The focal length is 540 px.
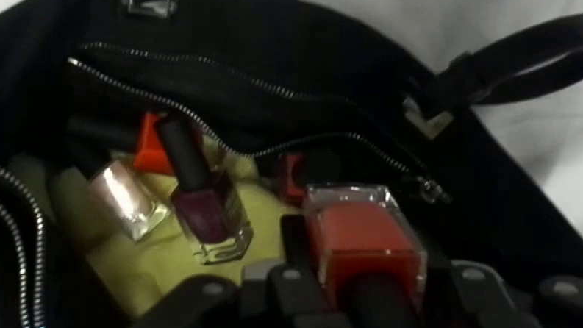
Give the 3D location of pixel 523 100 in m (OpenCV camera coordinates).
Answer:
(0.116, -0.032, 0.282)

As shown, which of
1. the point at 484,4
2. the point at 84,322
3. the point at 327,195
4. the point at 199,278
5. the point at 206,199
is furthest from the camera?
the point at 484,4

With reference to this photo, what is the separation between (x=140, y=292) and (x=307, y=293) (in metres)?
0.201

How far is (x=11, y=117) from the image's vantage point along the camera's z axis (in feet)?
0.733

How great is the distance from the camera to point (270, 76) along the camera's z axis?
0.826ft

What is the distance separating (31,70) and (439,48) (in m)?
0.205

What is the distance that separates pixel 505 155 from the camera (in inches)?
8.67

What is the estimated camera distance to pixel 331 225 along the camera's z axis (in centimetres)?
15.0

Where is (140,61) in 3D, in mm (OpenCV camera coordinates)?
(-71, -48, 248)

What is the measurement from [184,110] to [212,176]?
3.6 cm

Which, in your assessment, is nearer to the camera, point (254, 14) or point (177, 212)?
point (254, 14)

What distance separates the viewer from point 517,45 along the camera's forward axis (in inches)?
8.54

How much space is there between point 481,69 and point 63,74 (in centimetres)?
18.1

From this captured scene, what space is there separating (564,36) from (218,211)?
16.8 cm

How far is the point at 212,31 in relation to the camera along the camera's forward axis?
0.239m

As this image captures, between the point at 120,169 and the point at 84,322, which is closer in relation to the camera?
the point at 84,322

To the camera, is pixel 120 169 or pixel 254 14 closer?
pixel 254 14

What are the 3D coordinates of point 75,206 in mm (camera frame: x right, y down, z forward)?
(-123, 24, 297)

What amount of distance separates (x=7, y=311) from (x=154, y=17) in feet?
0.437

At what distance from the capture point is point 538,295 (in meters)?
0.125

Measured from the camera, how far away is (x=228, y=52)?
0.246m

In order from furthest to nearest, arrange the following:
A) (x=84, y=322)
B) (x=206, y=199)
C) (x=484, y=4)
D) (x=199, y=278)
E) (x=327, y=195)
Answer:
(x=484, y=4), (x=206, y=199), (x=84, y=322), (x=327, y=195), (x=199, y=278)

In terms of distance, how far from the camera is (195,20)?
23.5 centimetres
